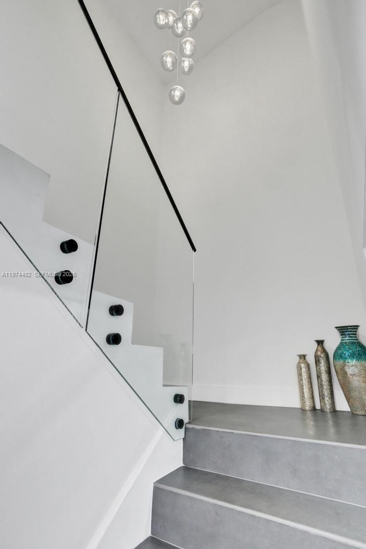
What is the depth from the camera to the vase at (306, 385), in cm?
177.9
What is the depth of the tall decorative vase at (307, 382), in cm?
177.9
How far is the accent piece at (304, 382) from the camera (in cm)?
177.9
